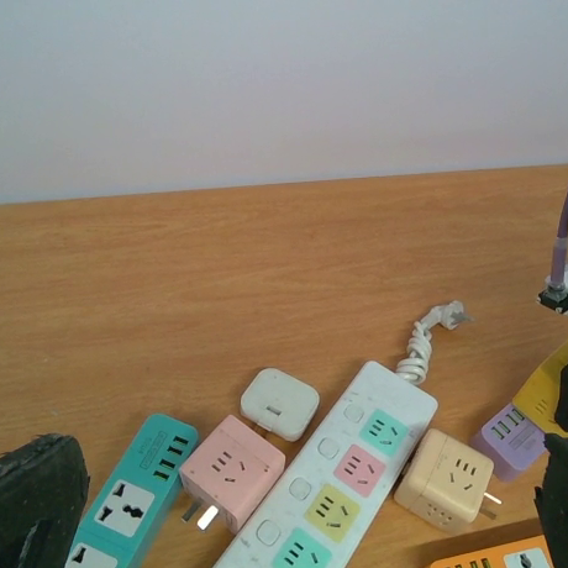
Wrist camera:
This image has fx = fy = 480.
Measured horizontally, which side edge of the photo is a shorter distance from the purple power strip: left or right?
right
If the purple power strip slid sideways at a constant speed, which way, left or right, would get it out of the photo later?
left
